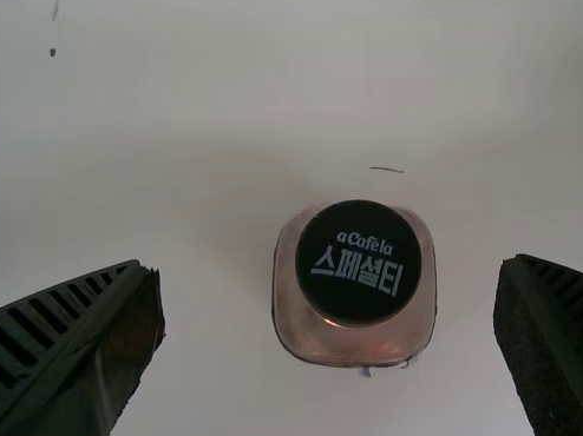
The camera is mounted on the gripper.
Q: Tell me if the black cap is wider than 76 millimeters.
(A) Yes
(B) No
A: (B) No
